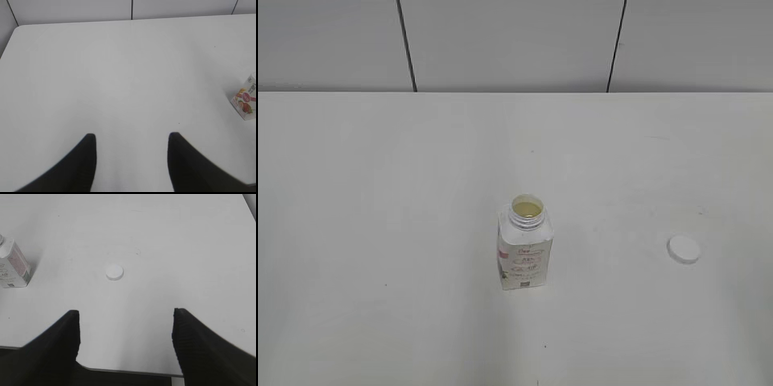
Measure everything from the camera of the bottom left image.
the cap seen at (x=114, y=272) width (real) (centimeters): 4
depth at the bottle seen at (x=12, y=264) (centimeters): 36
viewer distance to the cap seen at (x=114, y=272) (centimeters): 43
